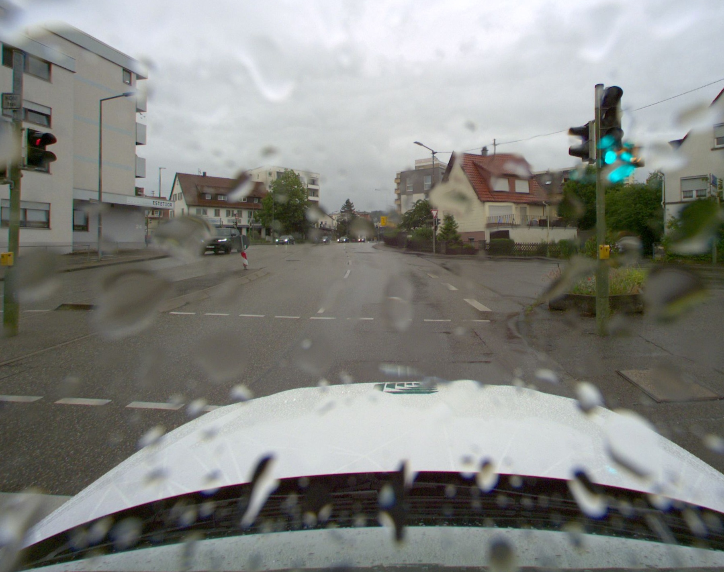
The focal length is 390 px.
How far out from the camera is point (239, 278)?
1252 centimetres

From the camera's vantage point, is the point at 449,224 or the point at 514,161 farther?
the point at 514,161

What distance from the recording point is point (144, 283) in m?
12.6

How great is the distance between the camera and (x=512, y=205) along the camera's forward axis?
32088 mm

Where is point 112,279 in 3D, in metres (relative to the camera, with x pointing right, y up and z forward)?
(-8.32, 0.30, 14.18)

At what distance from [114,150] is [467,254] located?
2784 cm

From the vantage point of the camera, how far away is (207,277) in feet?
41.9

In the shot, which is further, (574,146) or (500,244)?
(500,244)

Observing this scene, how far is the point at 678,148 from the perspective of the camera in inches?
806

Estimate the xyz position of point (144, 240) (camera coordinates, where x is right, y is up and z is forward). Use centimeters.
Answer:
(-1777, 395, 3399)

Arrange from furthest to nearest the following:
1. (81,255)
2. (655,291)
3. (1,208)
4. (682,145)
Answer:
(81,255) > (1,208) > (682,145) > (655,291)

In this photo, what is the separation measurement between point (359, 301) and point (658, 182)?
2845 cm

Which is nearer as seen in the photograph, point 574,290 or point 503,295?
point 574,290

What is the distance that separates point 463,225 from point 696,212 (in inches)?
698

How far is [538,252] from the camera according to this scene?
25.4m

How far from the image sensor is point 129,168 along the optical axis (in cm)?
3207

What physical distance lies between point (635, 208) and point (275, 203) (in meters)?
58.7

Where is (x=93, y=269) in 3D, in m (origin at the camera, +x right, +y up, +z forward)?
(-11.55, 0.83, 18.28)

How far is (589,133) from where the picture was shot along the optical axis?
5.18 m

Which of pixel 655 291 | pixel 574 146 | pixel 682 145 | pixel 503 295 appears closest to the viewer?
pixel 574 146

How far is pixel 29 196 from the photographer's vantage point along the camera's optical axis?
24115mm

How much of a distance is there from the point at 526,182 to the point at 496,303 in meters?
29.2

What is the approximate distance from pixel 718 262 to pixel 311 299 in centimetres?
2065
